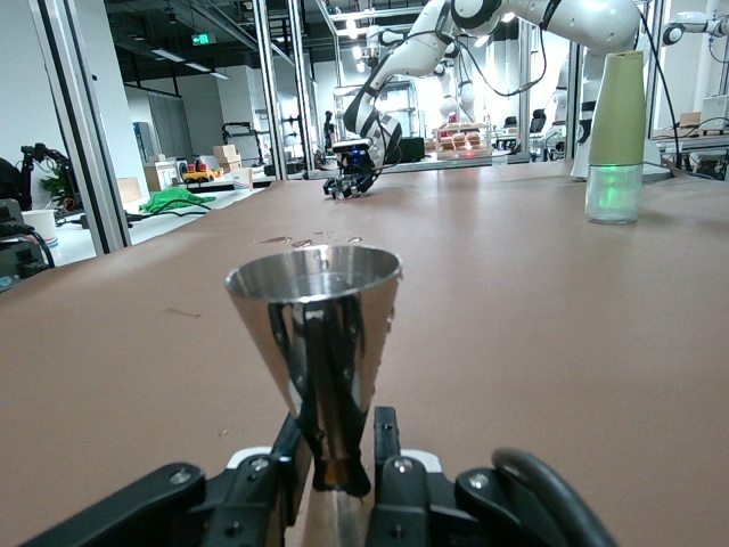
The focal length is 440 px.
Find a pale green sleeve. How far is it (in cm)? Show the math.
Pixel: (616, 125)
Edges: (617, 54), (617, 164)
Size in the image = 164 − 54 = 110 px
Actual size ≈ 14.6 cm
Depth = focal length × actual size / size in the image = 440 × 14.6 / 110 = 58.4 cm
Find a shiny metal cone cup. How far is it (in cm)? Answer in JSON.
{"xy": [313, 308], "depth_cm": 9.9}
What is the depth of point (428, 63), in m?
1.233
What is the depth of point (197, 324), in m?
0.407
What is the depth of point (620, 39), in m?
0.938
